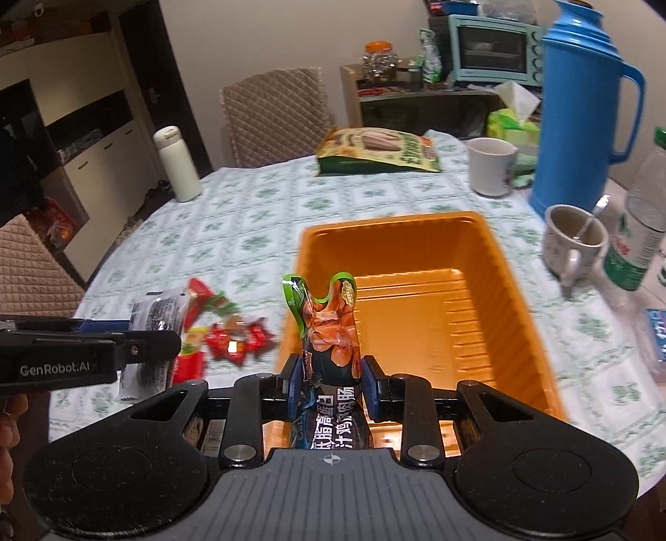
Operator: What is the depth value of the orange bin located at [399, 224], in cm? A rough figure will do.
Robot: 35 cm.
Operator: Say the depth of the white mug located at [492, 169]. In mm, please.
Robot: About 437 mm.
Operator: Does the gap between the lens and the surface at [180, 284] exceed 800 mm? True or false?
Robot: False.
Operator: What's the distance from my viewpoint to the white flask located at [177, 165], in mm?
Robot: It's about 626 mm away.
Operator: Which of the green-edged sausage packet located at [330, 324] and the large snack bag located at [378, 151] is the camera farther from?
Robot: It would be the large snack bag.
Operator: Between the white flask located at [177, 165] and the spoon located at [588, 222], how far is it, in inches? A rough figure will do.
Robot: Roughly 30 in in a straight line.
